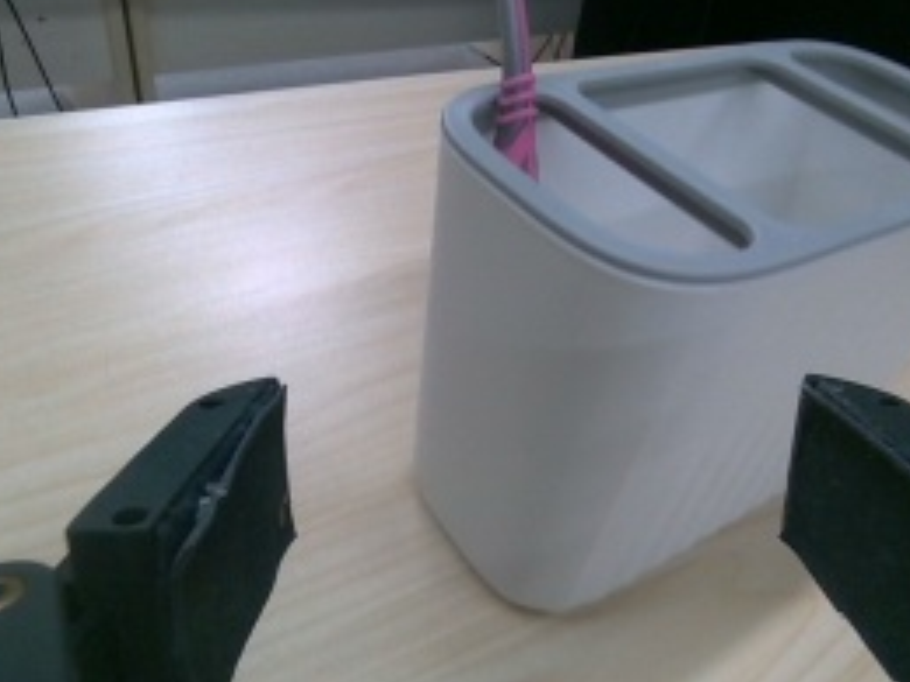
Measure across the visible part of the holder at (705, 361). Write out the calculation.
Physical size ≈ 17.6 cm
Edge pixels: (423, 495), (852, 53)
Apparent size = sqrt((852 - 423)^2 + (495 - 53)^2) = 616 px
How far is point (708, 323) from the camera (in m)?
0.130
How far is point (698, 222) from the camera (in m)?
0.156
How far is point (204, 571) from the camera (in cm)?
7.3
